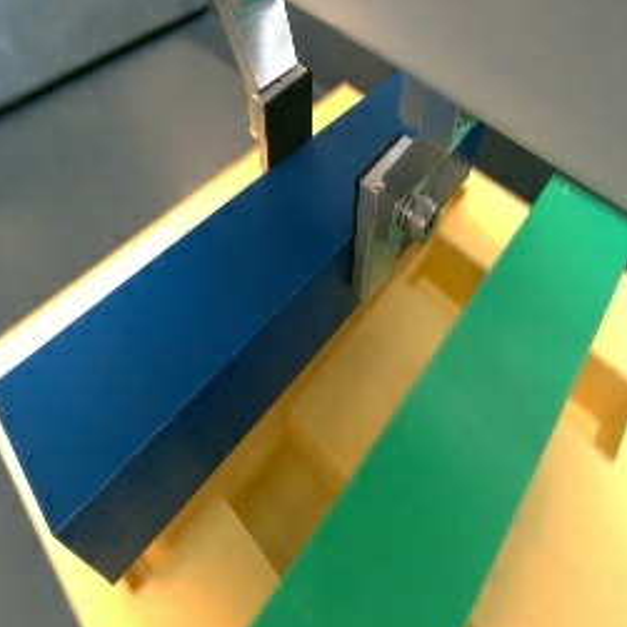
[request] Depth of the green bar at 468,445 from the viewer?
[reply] 0.113 m from the camera.
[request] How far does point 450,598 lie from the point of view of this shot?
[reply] Roughly 0.094 m.
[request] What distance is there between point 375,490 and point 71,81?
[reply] It's about 0.378 m.
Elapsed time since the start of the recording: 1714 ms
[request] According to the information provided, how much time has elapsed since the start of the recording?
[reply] The elapsed time is 1714 ms.
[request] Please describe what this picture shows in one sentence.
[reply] A close-up view shows metal gripper jaws on either side of a long blue block, with a green bar nearby and a yellow base with recesses beneath them.
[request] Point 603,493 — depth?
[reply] 0.135 m or so.
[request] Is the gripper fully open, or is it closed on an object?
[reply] Closed on an object.
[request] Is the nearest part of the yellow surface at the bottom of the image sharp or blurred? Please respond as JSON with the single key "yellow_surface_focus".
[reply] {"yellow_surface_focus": "blurred"}
